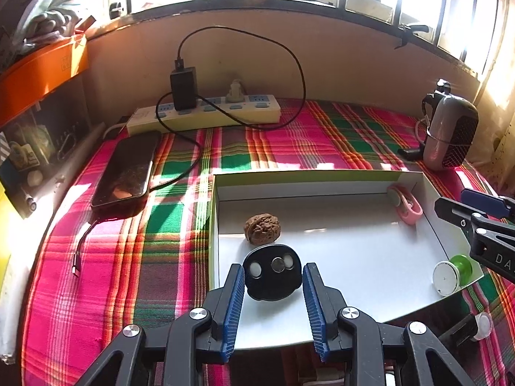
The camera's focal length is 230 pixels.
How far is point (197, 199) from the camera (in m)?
0.225
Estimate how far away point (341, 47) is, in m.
0.356
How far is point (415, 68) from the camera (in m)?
0.387
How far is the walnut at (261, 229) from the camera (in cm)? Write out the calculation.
Real size ~ 2.9 cm
Edges: (244, 234), (280, 225)
Apparent size = sqrt((280 - 244)**2 + (234 - 225)**2) = 37 px
Distance from the camera = focal length * real size / apparent size = 230 * 2.9 / 37 = 18.0 cm
